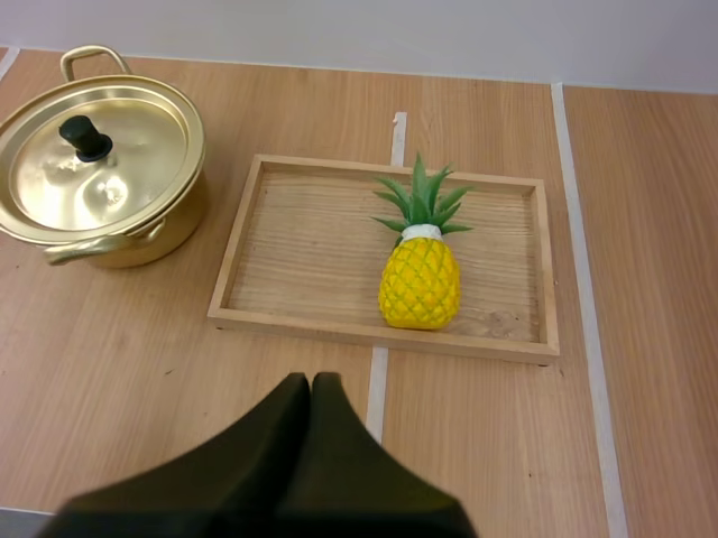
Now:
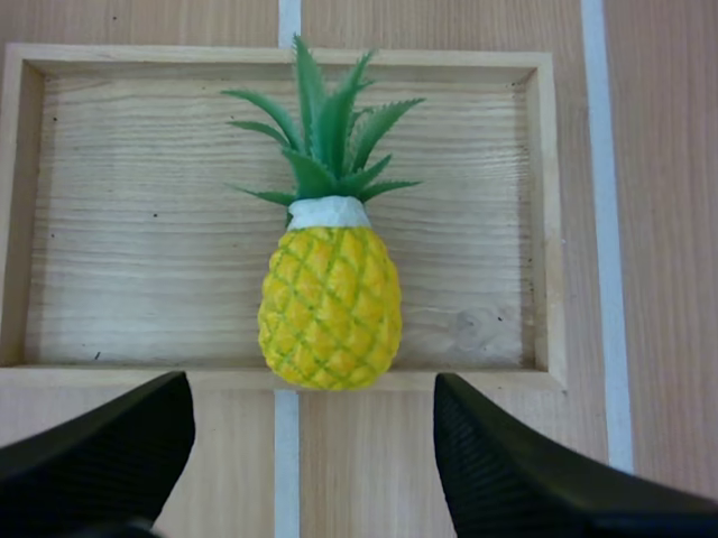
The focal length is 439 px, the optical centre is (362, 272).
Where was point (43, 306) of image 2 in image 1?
[242, 285]
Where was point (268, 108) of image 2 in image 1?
[391, 185]
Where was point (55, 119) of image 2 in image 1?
[266, 192]
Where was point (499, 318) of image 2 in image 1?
[516, 318]
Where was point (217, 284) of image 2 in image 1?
[346, 283]
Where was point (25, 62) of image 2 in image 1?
[262, 162]
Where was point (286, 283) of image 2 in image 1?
[402, 260]
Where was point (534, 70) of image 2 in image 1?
[534, 187]
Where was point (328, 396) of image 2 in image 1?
[406, 357]
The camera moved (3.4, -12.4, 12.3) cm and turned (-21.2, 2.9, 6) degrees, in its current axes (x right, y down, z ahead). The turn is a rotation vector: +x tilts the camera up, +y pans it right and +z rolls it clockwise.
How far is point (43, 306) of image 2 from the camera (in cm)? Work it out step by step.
In image 1: (242, 285)
Lens distortion: small
Corrected for the turn = (242, 285) rotated by (21.2, -2.9, -6) degrees = (203, 131)
Parallax in y = 131 − 306 = -175 px
Pixels from centre = 131 − 272 = -141 px
Depth = (focal length × move down − pixels from centre × move ahead) / parallax = (439 × (-12.4) − (-141) × 12.3) / (-175) = (-5443.6 − (-1734.3)) / (-175) = -3709.3 / (-175) = 21.2 cm
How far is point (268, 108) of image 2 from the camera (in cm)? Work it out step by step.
In image 1: (391, 185)
Lens distortion: small
Corrected for the turn = (391, 185) rotated by (21.2, -2.9, -6) degrees = (351, -8)
Parallax in y = -8 − 108 = -116 px
Pixels from centre = -8 − 272 = -280 px
Depth = (focal length × move down − pixels from centre × move ahead) / parallax = (439 × (-12.4) − (-280) × 12.3) / (-116) = (-5443.6 − (-3444)) / (-116) = -1999.6 / (-116) = 17.2 cm
